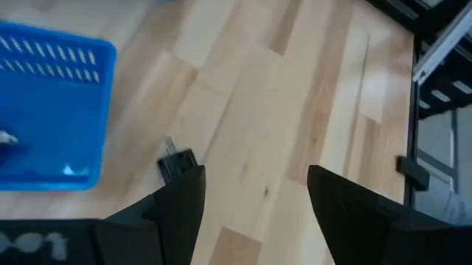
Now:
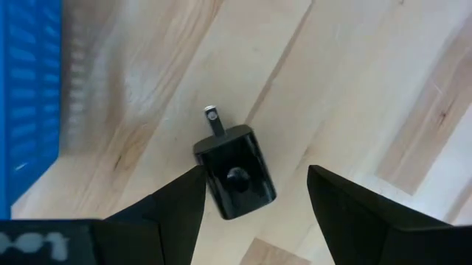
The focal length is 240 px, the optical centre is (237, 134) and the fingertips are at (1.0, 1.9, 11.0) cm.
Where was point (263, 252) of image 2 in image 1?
[229, 238]
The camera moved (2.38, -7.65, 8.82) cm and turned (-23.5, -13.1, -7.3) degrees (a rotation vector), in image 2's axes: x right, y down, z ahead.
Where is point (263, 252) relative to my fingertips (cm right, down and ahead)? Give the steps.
In image 1: (229, 238)
Lens distortion: small
Without the rotation = (229, 238) rotated by (23.5, 13.1, 7.3) degrees = (277, 136)
Shift in y = 136 − 252 = -116 px
Pixels from centre = 136 − 134 = 2 px
Depth = (focal length × move down − pixels from centre × move ahead) ÷ shift = (240 × (-7.65) − 2 × 8.82) ÷ (-116) = (-1836 − 17.64) ÷ (-116) = -1853.64 ÷ (-116) = 16.0 cm
Right of the camera = (x − centre x) × depth ÷ focal length = (263 − 237) × 16.0 ÷ 240 = 1.7 cm
Down from the camera = (y − centre y) × depth ÷ focal length = (252 − 134) × 16.0 ÷ 240 = 7.9 cm
Offset = (right, down, depth) − fingertips = (1.7, 7.9, 16.0) − (1.0, 1.9, 11.0) = (0.7, 6.0, 5.0) cm
Would the fingertips close on that exact spot? no
